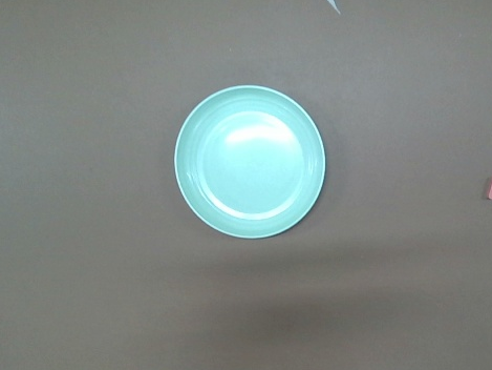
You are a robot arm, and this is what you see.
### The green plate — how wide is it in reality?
7.7 inches

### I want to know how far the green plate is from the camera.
21.6 inches

